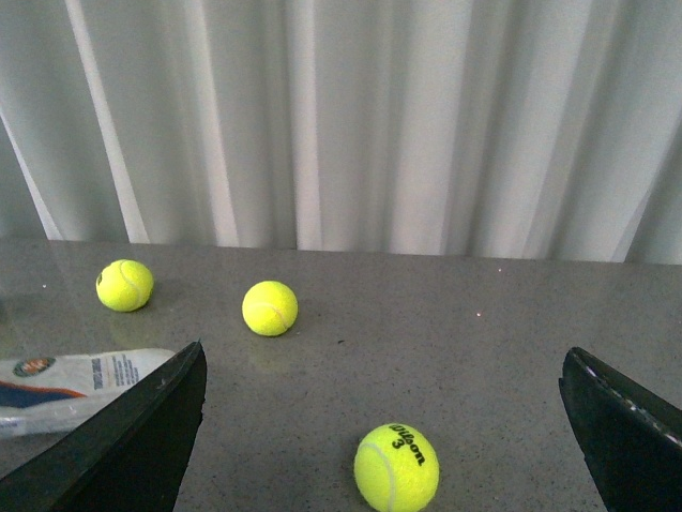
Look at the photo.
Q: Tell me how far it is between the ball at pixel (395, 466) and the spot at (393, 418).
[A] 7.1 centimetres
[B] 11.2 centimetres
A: [B]
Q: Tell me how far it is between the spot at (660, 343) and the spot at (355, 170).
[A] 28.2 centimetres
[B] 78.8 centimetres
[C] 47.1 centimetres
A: [C]
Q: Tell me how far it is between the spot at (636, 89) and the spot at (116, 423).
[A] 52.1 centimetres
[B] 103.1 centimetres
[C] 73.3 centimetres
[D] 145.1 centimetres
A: [C]
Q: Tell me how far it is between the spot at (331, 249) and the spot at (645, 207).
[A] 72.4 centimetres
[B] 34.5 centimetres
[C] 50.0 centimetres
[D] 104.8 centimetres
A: [C]
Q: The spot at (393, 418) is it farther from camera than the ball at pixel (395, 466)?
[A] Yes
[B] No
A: [A]
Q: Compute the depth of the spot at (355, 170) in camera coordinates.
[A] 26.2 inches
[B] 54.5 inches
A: [A]
